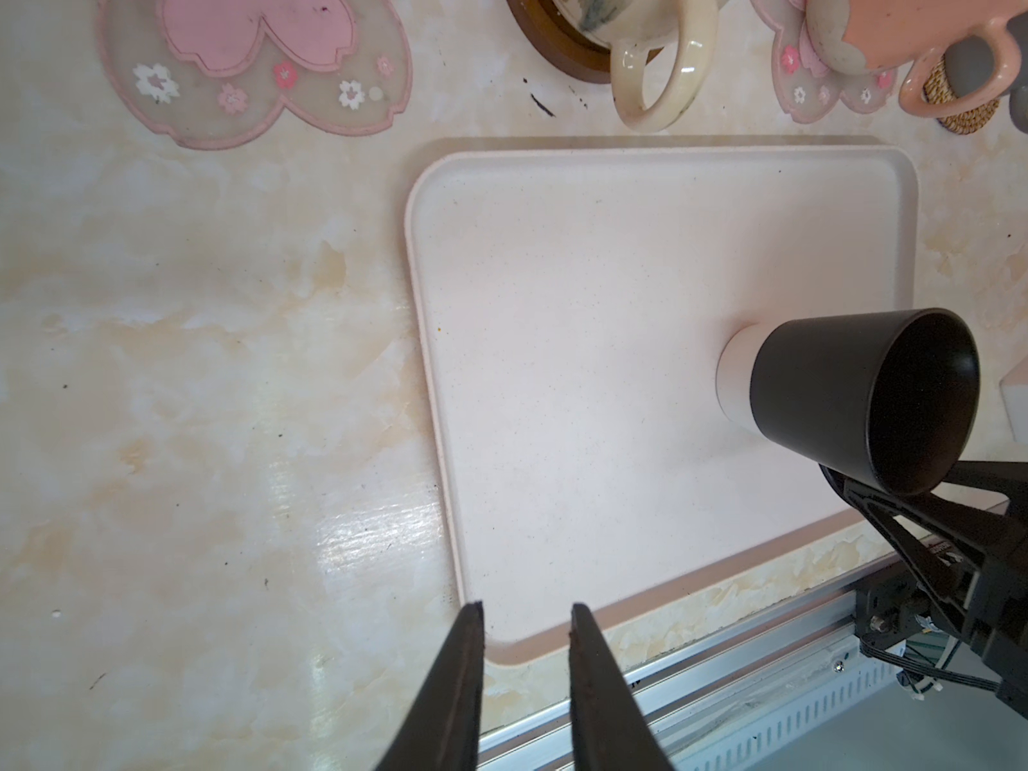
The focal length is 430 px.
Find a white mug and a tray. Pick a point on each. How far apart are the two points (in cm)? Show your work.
White mug: at (631, 27), depth ≈ 18.6 cm
Tray: at (596, 263), depth ≈ 25.1 cm
Offset across the image ≈ 7.9 cm
Depth offset = 25.1 - 18.6 = 6.5 cm
Straight-line distance = √(offset across the image² + depth offset²) = √(7.9² + 6.5²) = 10.2 cm
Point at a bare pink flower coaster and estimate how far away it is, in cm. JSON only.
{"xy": [207, 65], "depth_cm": 18.0}
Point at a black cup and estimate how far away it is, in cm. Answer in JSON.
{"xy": [862, 387], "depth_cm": 18.8}
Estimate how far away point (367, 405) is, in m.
0.221
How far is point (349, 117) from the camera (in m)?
0.201
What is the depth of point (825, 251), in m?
0.311
